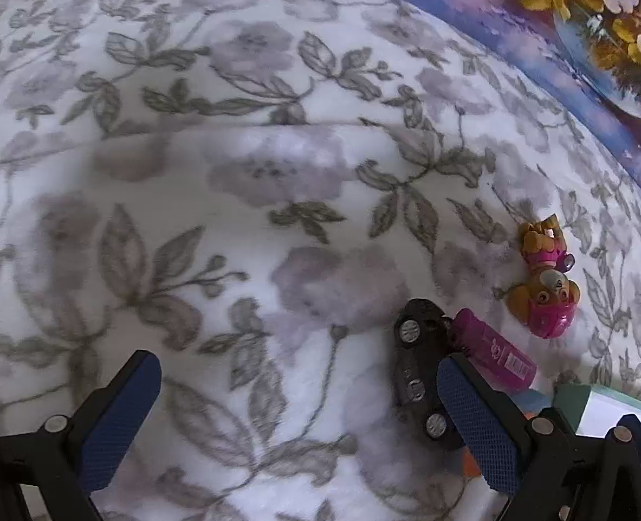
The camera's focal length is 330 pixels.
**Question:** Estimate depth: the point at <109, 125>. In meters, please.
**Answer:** 0.159 m

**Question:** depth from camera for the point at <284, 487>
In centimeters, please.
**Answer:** 13.1 cm

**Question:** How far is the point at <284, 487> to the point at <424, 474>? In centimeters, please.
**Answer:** 7.4 cm

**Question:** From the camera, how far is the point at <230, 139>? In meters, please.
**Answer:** 0.158 m

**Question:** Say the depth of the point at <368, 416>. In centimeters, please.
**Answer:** 14.8 cm

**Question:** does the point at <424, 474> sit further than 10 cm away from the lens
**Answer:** yes

